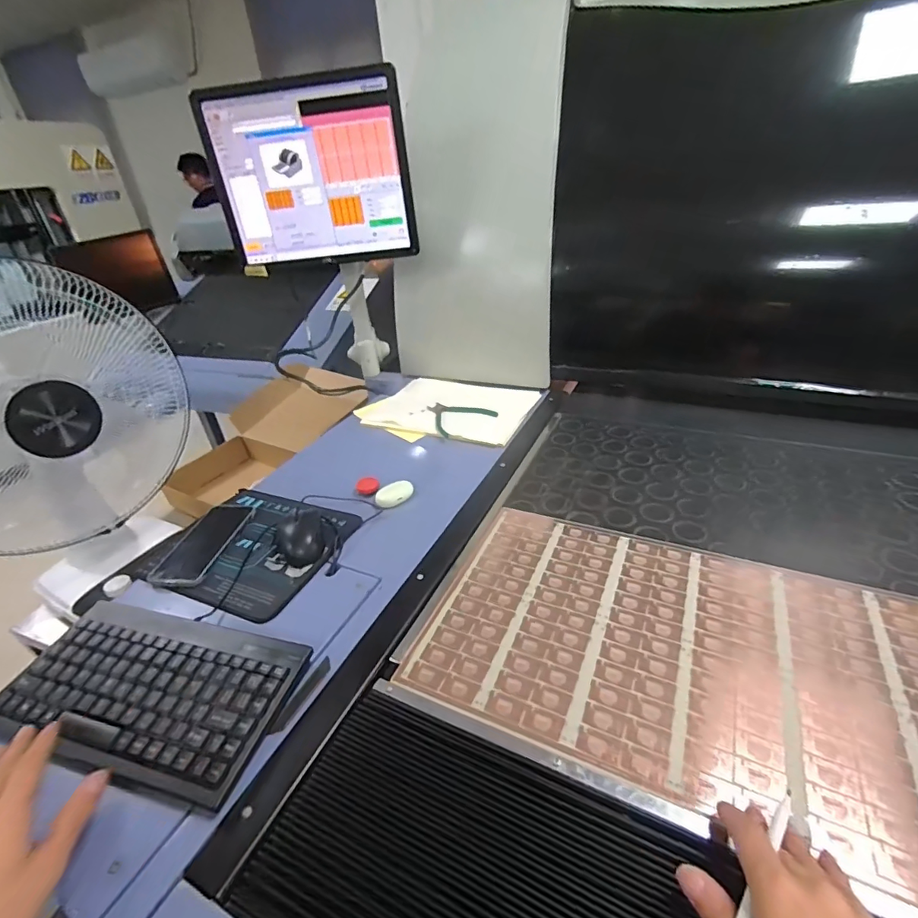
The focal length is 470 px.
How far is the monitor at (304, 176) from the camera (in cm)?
91.0
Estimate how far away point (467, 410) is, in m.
0.946
